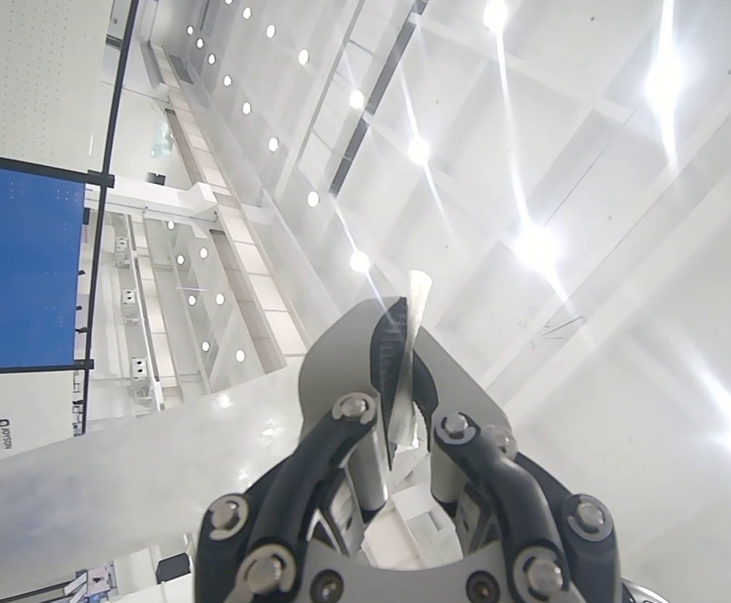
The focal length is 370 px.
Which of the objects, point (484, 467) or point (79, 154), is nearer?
point (484, 467)

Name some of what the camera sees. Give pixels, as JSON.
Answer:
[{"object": "thin translucent plastic strip", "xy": [417, 307]}]

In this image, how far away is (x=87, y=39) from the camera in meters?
1.73

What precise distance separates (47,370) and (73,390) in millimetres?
274

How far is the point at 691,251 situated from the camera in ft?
14.41

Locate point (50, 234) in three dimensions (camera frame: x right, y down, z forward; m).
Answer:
(-1.726, -0.364, 2.162)

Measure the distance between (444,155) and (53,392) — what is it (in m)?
6.41

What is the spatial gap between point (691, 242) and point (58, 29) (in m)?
6.21

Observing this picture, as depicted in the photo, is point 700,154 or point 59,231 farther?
point 700,154

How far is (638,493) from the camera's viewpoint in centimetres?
480.2

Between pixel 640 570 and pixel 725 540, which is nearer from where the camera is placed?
pixel 725 540

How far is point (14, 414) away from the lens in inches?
108.88

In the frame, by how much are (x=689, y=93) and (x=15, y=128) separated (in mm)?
6595

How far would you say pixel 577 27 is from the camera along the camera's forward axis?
516.4 centimetres

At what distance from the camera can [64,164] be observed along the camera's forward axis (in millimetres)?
1987

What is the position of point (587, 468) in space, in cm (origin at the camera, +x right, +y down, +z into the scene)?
(346.4, 262.5, 528.3)

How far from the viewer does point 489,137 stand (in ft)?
20.44

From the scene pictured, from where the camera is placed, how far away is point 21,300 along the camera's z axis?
2.31 metres
